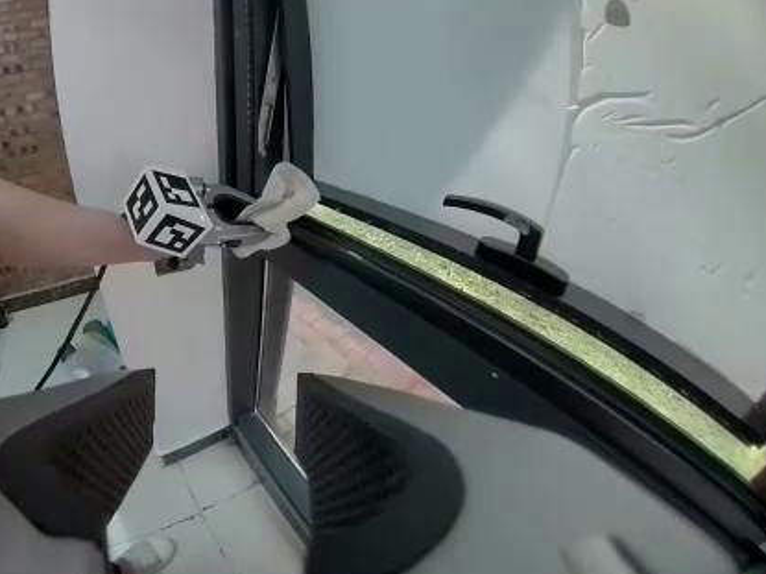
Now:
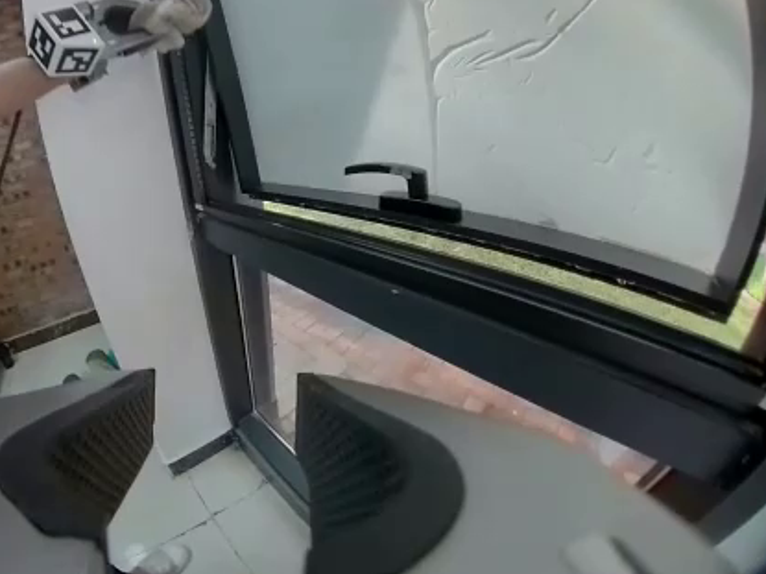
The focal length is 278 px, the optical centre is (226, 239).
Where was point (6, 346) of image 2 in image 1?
[1, 305]
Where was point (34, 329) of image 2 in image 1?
[31, 290]
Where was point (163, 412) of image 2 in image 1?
[163, 406]
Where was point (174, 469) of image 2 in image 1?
[166, 459]
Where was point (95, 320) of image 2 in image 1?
[95, 286]
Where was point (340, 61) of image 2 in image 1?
[461, 64]
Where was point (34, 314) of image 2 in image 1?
[32, 275]
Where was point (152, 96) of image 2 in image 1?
[200, 57]
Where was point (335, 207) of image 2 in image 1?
[416, 237]
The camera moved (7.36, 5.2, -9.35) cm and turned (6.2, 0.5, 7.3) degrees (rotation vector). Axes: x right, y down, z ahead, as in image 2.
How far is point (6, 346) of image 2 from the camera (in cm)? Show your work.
Same point in image 1: (1, 305)
Lens distortion: too large to triangulate
Depth by eye ≈ 146.2 cm
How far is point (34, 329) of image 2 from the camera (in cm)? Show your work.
Same point in image 1: (31, 290)
Lens distortion: too large to triangulate
Depth by eye ≈ 159.3 cm
